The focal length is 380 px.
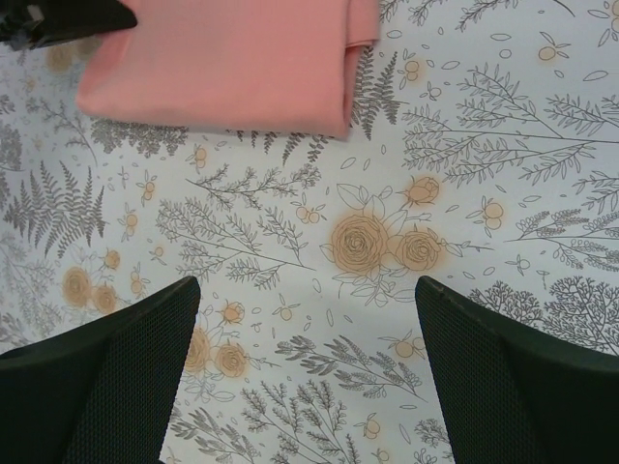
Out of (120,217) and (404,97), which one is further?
(120,217)

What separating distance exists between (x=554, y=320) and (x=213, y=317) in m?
0.241

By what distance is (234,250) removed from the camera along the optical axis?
304 millimetres

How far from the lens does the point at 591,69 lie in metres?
0.215

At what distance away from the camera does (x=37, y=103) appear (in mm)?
397

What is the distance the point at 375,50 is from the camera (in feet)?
0.858

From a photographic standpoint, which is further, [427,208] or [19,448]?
[427,208]

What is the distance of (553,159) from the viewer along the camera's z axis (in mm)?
221

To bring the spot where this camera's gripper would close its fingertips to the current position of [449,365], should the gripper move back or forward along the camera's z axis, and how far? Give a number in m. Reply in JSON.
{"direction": "back", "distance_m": 0.036}

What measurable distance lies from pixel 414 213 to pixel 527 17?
0.441 ft

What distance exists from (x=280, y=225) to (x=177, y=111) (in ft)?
0.400

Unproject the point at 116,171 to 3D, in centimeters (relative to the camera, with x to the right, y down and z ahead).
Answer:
(-18.1, -6.0, 35.3)

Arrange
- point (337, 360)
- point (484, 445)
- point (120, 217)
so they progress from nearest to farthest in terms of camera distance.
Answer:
point (484, 445) → point (337, 360) → point (120, 217)

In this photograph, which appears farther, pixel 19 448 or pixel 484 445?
pixel 484 445

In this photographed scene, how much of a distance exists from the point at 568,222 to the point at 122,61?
355 mm

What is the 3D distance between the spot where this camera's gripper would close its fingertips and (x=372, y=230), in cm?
12.3

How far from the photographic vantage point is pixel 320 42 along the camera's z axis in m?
0.257

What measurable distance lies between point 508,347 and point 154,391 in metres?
0.092

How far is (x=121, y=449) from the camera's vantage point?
8.8 cm

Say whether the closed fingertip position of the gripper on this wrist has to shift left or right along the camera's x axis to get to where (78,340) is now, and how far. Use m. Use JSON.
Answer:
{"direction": "left", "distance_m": 0.050}

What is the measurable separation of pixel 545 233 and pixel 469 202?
0.046 metres

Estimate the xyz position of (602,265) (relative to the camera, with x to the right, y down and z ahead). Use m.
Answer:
(0.165, 0.016, 0.212)

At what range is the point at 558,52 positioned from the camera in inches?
8.68

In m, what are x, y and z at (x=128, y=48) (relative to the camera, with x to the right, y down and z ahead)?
(-0.154, -0.159, 0.318)

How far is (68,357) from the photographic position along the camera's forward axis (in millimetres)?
72

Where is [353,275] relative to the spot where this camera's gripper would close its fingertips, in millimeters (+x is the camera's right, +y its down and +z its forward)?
(32, 9, 118)

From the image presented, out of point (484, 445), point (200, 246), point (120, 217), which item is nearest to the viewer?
point (484, 445)
